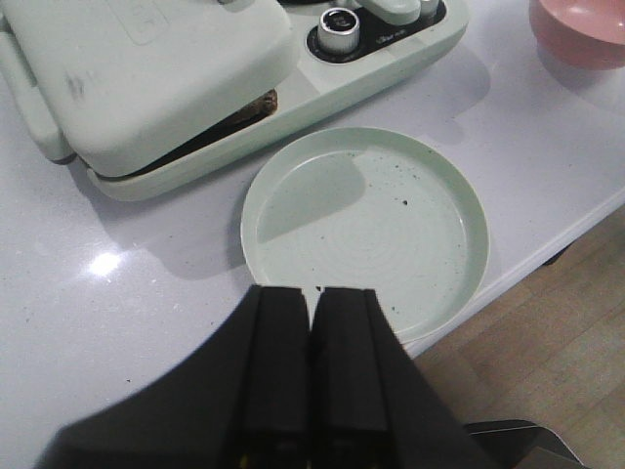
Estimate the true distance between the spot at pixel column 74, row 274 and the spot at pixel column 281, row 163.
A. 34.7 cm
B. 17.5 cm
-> B
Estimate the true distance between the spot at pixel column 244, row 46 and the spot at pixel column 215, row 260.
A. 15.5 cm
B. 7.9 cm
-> A
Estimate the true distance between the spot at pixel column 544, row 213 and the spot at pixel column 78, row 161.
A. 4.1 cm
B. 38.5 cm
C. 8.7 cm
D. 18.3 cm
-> B
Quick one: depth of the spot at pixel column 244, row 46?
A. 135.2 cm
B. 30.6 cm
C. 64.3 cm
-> B
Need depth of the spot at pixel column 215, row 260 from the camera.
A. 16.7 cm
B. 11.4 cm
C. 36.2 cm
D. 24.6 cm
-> C
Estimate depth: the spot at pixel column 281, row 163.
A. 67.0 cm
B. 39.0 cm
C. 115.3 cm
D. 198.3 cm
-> B
